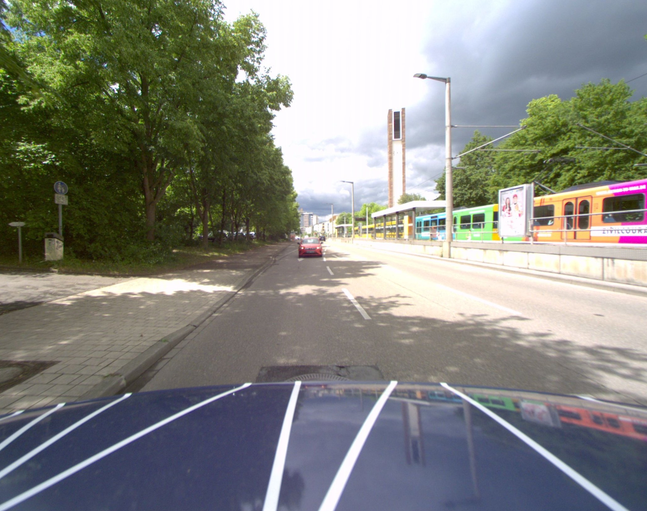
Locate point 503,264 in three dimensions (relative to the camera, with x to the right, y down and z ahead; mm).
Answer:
(6828, 316, 11652)

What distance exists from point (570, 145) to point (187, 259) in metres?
27.3

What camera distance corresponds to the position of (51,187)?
868 centimetres

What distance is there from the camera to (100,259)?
34.3ft

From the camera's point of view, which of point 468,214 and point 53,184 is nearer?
point 53,184

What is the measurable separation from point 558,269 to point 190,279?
1187cm

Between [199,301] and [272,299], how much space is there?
187cm

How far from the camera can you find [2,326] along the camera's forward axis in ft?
14.4

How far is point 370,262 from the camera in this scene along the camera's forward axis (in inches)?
637

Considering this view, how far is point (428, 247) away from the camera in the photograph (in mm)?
18167

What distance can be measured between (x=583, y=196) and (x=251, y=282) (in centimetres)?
1592

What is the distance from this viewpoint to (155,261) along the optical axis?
37.6 ft

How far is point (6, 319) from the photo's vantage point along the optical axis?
474 cm

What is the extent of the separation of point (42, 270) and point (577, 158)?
1164 inches

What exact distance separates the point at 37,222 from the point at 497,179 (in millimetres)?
31231

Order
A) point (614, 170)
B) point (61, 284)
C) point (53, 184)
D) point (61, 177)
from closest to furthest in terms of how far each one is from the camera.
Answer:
point (61, 284) → point (53, 184) → point (61, 177) → point (614, 170)

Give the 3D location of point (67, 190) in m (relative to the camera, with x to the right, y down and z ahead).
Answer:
(-8.64, -2.16, 8.67)

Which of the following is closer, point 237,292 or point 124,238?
point 237,292

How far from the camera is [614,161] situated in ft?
64.5

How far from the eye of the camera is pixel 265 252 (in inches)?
1037

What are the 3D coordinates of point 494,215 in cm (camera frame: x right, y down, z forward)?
(1165, -286, 2071)

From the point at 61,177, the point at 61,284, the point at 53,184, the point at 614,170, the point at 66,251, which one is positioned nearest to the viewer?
the point at 61,284

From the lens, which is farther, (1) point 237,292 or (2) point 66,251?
(2) point 66,251
